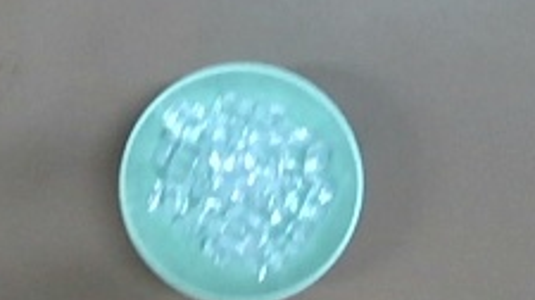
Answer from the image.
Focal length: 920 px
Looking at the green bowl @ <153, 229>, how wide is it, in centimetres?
13.9 cm
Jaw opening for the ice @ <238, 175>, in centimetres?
11.2 cm
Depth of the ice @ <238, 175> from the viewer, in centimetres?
53.6 cm
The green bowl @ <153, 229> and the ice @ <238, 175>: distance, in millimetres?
59 mm
